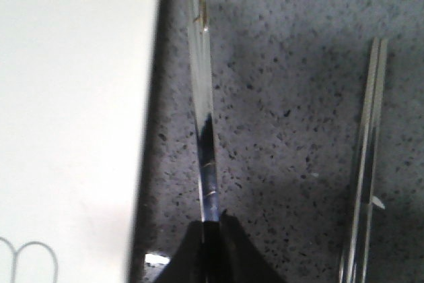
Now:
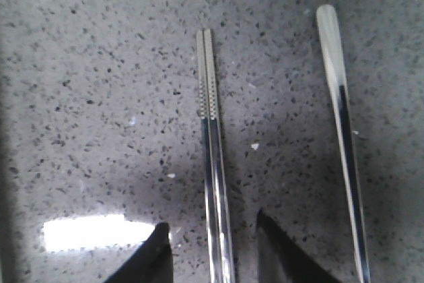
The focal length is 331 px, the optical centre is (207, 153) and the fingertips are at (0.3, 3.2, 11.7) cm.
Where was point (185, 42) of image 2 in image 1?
[357, 47]
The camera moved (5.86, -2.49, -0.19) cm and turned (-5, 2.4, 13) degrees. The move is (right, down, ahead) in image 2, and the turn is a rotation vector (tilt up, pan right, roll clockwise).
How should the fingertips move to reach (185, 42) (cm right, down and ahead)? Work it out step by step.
In image 1: (357, 47)
Lens distortion: small
Without the rotation = (357, 47) rotated by (5, -2.4, -13) degrees = (315, -14)
Parallax in x = 315 - 185 = 130 px
Pixels from centre = 315 - 207 = 108 px
Depth = (focal length × move right - pixels from centre × move ahead) / parallax = (331 × 5.86 - 108 × (-0.19)) / 130 = (1939.66 - (-20.52)) / 130 = 1960.18 / 130 = 15.1 cm
Right of the camera = (x - centre x) × depth / focal length = (185 - 207) × 15.1 / 331 = -1.0 cm
Down from the camera = (y - centre y) × depth / focal length = (42 - 153) × 15.1 / 331 = -5.1 cm
Offset = (right, down, depth) - fingertips = (-1.0, -5.1, 15.1) - (0.3, 3.2, 11.7) = (-1.3, -8.3, 3.4) cm
Between the fingers? no
